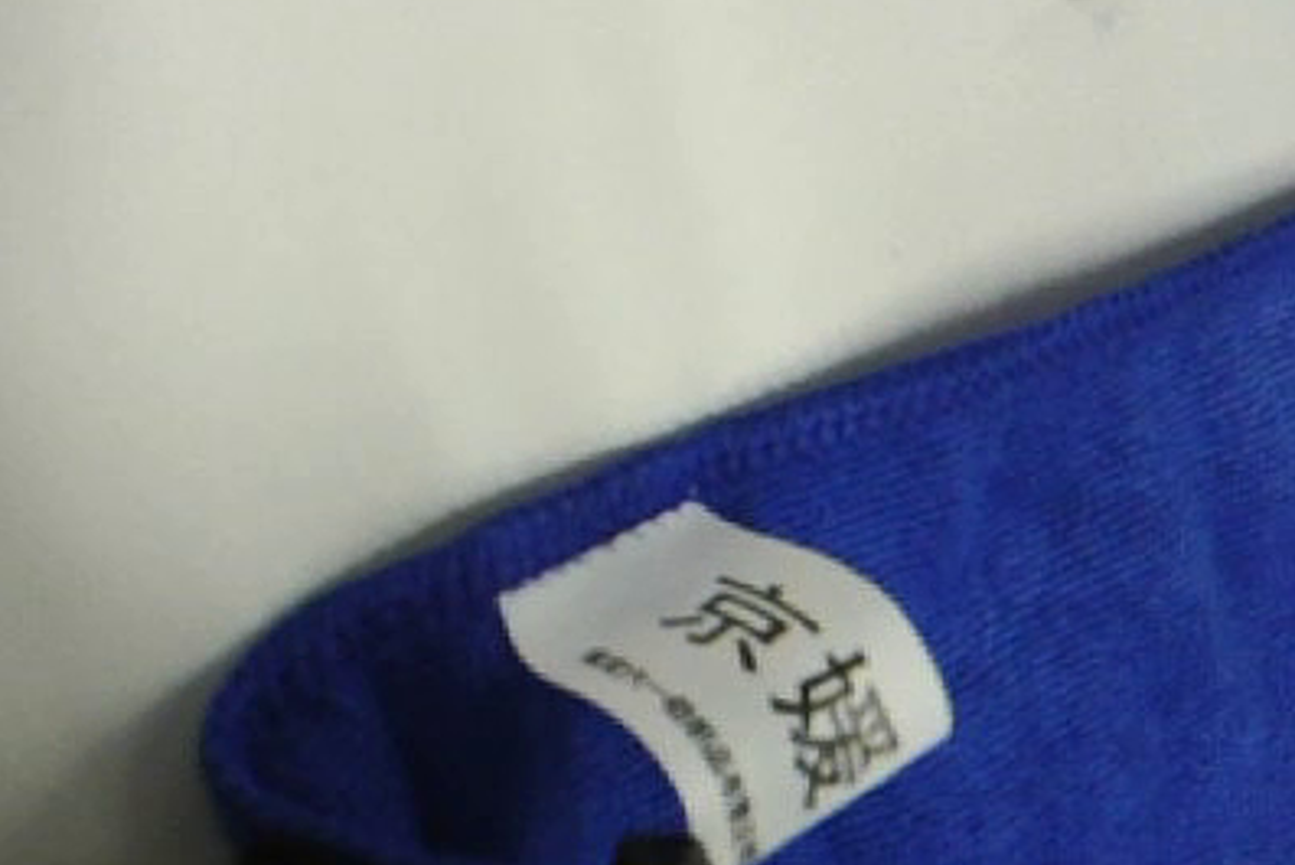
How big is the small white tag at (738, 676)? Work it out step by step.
Physical span ≈ 2.9 cm
Edges: (641, 524), (830, 818)
Span in the image = √((830 - 641)² + (818 - 524)²) = 350 px
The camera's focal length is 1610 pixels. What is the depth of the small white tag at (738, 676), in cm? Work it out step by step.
Depth = focal length × physical span / span in the image = 1610 × 2.9 / 350 = 13.3 cm
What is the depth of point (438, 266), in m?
0.13
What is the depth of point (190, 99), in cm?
11.8
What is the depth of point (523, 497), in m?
0.14
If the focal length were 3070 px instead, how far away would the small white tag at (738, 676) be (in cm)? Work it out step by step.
Depth = focal length × physical span / span in the image = 3070 × 2.9 / 350 = 25.4 cm
